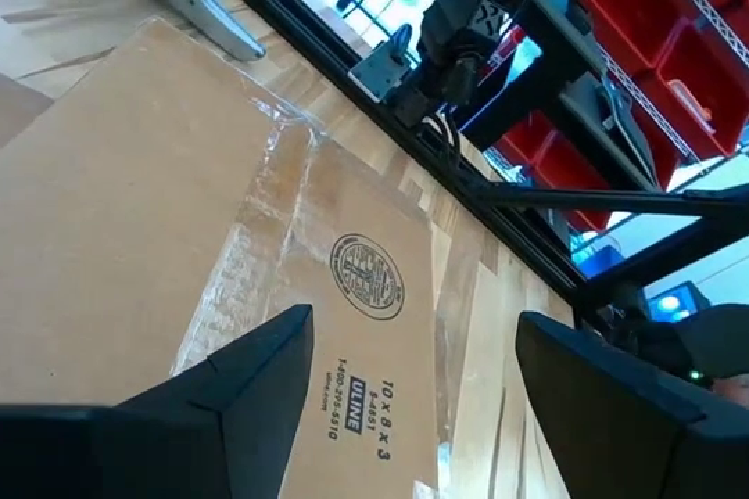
fingers-to-cardboard box seen at <169, 201> vertical offset, tool frame: 0.011 m up.
the cardboard box seen at <169, 201> offset from the gripper tips along pointing direction: 0.090 m.
the cardboard box seen at <169, 201> offset left or right of the fingertips: 0.097 m left.
